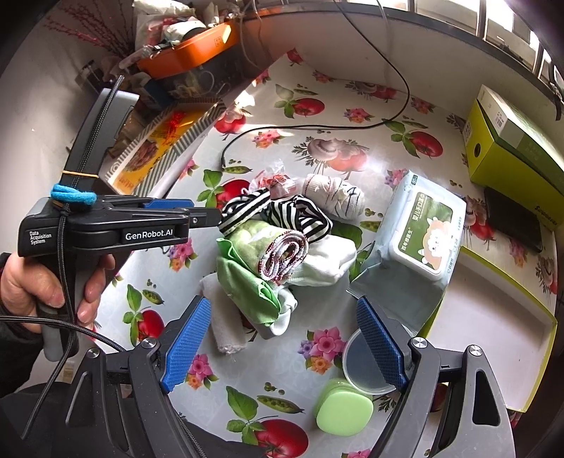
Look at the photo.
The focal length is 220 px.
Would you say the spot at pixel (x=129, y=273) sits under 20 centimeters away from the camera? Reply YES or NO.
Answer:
NO
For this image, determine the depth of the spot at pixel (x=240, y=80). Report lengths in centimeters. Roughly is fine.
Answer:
Around 51 centimeters
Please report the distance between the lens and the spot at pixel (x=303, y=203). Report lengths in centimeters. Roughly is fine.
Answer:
Around 25 centimeters
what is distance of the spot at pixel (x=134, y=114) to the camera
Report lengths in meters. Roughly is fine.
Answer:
Around 0.47 meters
